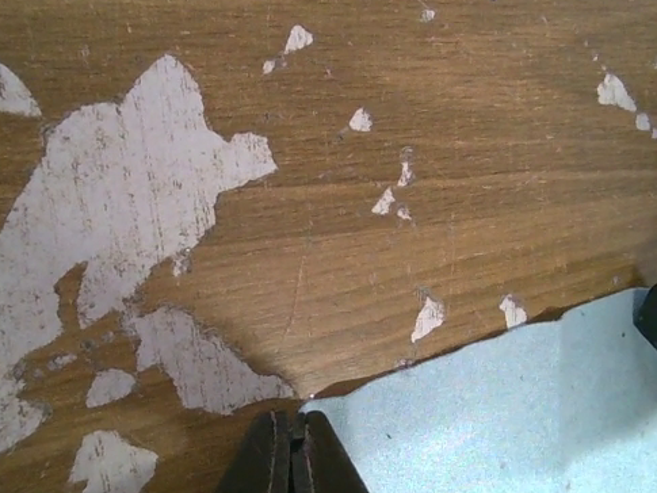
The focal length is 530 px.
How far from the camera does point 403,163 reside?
103 millimetres

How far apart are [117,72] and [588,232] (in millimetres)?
107

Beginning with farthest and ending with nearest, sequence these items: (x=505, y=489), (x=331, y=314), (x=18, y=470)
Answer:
(x=505, y=489) → (x=331, y=314) → (x=18, y=470)

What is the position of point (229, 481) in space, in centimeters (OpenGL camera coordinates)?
(-1.3, -3.1, -6.7)

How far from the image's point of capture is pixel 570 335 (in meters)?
0.129

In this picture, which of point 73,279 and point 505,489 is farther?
point 505,489

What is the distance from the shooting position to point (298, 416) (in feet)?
0.317

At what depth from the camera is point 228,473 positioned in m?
0.070

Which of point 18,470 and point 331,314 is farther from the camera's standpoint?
point 331,314

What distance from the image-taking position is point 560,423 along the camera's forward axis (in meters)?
0.130

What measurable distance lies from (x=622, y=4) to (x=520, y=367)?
0.280 feet

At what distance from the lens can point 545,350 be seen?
12.5 centimetres

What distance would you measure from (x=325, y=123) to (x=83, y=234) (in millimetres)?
45

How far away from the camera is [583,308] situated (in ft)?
0.426

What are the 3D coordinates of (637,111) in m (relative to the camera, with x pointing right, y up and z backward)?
(0.073, 0.032, -0.131)

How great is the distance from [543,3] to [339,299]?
0.076 meters

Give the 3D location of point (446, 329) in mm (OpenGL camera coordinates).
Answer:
(24, -17, -112)

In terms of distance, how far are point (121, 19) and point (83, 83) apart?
11mm

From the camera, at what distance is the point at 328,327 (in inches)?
3.92

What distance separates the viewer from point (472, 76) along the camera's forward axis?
108mm

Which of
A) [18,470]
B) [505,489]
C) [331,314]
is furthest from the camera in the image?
[505,489]

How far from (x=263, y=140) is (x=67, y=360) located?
48 mm

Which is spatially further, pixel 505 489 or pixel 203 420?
pixel 505 489
